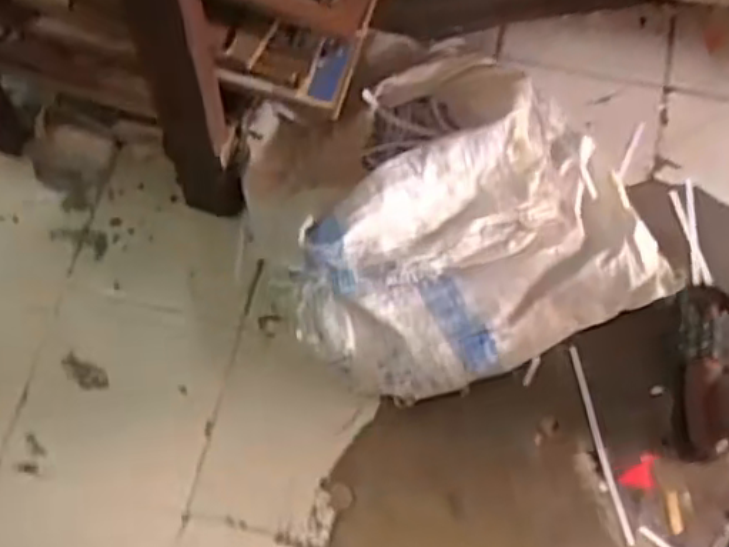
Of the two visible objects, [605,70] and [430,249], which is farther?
[605,70]

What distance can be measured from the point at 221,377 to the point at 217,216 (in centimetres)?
27.6

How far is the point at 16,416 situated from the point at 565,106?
1026 mm

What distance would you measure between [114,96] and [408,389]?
2.051ft

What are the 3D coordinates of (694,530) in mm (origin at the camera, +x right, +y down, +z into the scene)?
(481, 375, 1252)

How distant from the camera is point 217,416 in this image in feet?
4.323

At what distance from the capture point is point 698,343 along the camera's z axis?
126.6 centimetres

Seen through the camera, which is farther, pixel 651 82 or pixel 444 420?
pixel 651 82

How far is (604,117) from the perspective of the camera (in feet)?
4.941

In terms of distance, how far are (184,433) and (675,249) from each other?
2.791 ft

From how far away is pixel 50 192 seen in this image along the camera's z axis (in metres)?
1.454

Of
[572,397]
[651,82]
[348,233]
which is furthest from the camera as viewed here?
[651,82]

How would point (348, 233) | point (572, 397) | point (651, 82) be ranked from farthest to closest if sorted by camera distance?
point (651, 82) > point (572, 397) > point (348, 233)

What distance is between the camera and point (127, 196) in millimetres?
1457

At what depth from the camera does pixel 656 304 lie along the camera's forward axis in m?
1.345

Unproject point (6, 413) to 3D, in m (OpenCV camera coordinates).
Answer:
(-0.551, 0.215, 1.320)

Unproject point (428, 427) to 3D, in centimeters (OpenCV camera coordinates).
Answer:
(9.7, 23.2, 129.5)

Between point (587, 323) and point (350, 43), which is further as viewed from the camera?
point (587, 323)

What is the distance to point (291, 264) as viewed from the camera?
4.051ft

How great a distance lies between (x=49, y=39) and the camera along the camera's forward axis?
4.070 feet

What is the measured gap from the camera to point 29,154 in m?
1.495

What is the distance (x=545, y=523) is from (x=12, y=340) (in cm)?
87.5

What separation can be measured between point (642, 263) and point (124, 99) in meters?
0.829
